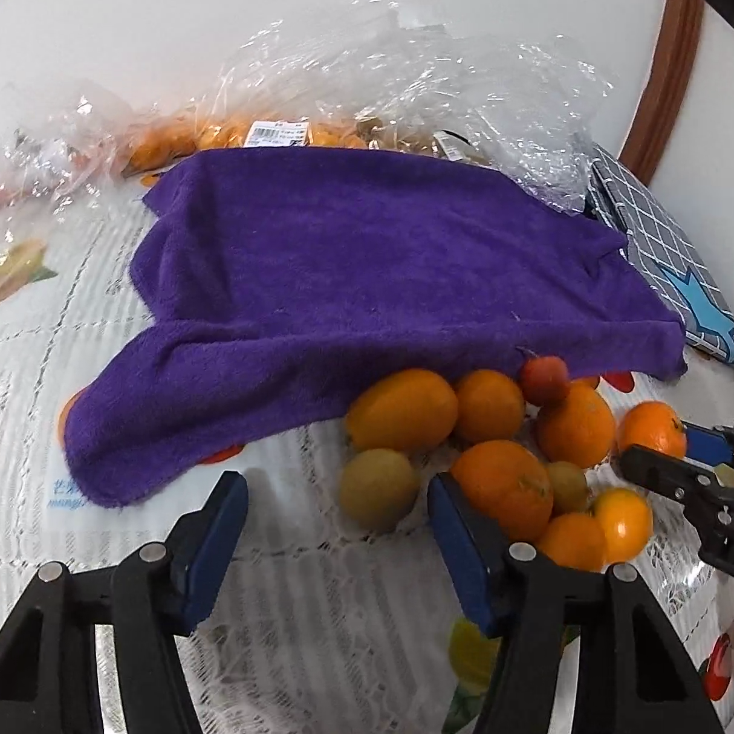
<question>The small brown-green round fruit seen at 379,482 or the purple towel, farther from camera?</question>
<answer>purple towel</answer>
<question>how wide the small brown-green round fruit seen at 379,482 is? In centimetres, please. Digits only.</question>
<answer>2.5</answer>
